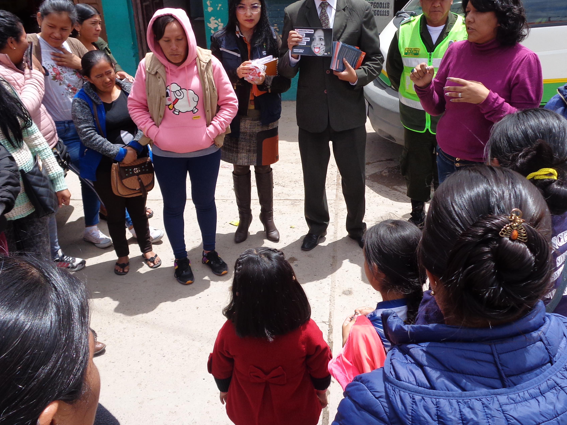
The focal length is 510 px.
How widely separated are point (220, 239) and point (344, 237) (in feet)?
3.29

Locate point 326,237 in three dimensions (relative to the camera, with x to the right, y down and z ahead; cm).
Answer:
(35, 20, 408)

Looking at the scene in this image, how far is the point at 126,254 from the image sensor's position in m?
3.75

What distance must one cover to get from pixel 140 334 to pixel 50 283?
238cm

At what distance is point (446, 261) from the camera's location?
3.28ft

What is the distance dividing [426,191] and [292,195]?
1359mm

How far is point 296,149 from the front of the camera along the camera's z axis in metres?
5.81

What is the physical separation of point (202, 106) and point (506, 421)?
2.79 meters

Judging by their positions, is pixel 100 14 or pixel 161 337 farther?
pixel 100 14

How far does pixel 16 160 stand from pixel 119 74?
1128 millimetres

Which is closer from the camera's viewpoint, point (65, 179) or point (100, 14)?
point (65, 179)

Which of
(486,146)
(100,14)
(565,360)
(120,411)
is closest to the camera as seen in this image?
(565,360)

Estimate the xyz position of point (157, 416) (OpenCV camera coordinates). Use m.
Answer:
(-0.62, 1.01, 2.54)

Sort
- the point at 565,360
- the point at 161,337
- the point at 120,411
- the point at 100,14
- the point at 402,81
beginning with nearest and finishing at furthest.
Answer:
1. the point at 565,360
2. the point at 120,411
3. the point at 161,337
4. the point at 402,81
5. the point at 100,14

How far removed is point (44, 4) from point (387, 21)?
5199mm

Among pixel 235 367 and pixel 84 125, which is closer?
pixel 235 367

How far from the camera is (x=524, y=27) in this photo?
8.49ft

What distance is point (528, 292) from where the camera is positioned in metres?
0.91

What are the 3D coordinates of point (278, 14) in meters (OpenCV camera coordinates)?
(-0.06, -2.65, 6.82)

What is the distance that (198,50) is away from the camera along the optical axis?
331cm

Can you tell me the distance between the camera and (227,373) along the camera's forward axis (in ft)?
6.15

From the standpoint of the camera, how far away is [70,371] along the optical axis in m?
0.83

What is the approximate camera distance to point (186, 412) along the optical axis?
254 cm
